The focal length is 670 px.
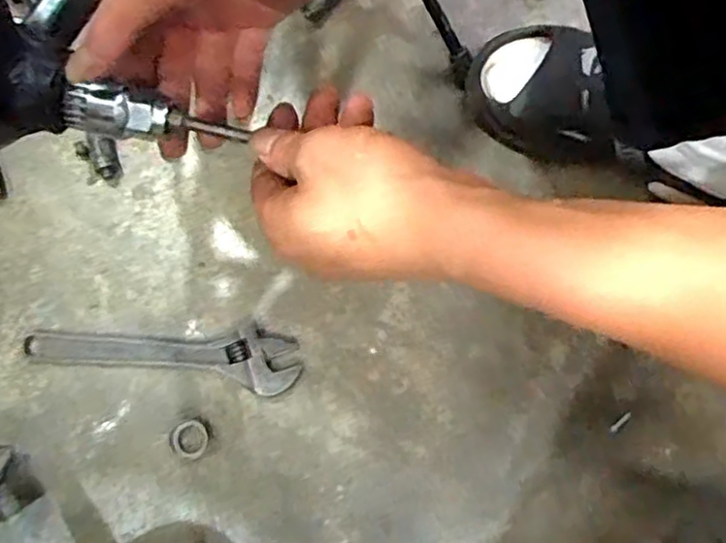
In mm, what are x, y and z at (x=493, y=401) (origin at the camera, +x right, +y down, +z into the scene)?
(112, 112, 573)

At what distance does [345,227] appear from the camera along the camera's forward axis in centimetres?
27.9

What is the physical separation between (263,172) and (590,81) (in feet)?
1.098

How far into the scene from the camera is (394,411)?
57.5 centimetres

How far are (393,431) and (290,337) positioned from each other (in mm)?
120

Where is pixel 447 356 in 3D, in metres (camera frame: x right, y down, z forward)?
(0.074, 0.074, 0.583)

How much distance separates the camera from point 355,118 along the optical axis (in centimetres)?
33.7

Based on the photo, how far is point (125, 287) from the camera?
0.596 m

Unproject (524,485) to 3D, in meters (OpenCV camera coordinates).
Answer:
(0.136, 0.181, 0.562)

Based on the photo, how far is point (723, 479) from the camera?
21.95 inches

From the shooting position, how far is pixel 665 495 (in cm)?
55.9

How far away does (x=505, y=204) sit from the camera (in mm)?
262

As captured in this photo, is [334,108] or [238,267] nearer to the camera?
[334,108]

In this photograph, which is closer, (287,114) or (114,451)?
(287,114)

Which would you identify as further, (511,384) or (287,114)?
(511,384)

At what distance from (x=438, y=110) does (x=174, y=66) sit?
32.5 cm

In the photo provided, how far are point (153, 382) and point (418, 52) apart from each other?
1.305ft

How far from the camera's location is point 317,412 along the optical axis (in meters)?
0.574

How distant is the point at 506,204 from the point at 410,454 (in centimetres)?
35.6

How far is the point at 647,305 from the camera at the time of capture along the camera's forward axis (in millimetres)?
242

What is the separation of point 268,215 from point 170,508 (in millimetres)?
357
